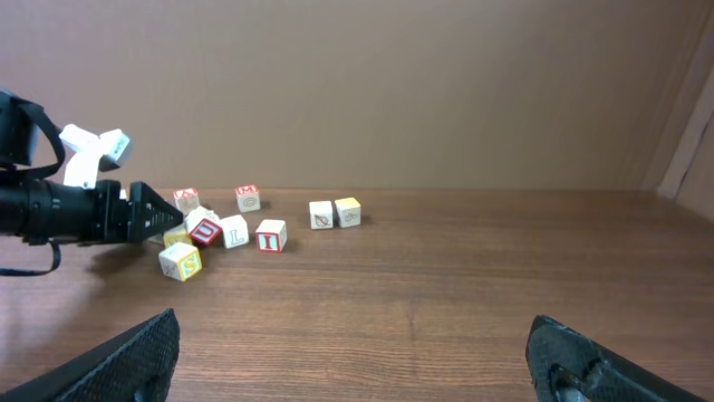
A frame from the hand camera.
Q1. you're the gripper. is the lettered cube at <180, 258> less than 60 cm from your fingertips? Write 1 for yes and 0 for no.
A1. 1

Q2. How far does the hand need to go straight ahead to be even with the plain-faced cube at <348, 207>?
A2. 38.4 cm

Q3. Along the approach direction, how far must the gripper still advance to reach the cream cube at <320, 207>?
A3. 38.3 cm

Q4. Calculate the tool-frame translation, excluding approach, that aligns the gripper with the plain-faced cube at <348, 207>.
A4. left: 0.9 cm and down: 14.8 cm

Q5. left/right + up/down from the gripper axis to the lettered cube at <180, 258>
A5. left: 19.0 cm and down: 14.9 cm

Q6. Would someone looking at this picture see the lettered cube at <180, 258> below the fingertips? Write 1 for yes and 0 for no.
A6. 0

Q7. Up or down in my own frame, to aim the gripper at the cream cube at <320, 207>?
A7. down

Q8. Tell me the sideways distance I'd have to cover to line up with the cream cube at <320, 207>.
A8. left: 4.8 cm

